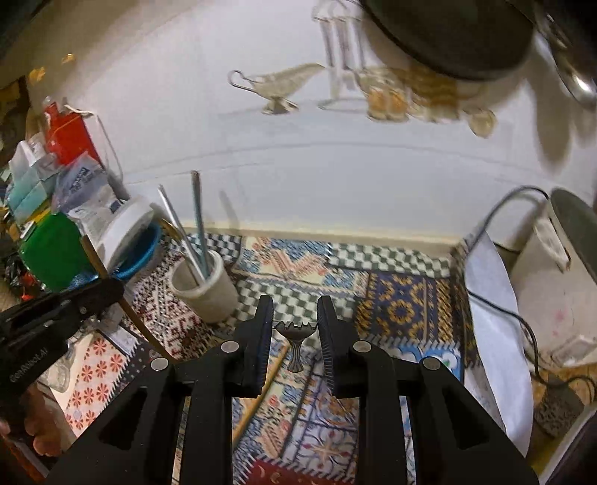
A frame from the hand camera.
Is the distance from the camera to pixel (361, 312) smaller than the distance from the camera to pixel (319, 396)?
nope

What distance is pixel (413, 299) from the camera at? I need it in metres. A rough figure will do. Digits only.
0.33

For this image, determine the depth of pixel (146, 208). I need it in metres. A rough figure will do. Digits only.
0.41

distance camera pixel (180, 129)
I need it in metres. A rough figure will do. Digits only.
0.33

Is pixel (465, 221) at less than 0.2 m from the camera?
nope

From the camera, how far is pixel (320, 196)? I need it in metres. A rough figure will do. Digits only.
0.37

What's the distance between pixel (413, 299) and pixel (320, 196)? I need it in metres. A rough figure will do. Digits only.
0.23

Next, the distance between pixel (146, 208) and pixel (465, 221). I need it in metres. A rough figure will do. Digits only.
0.62

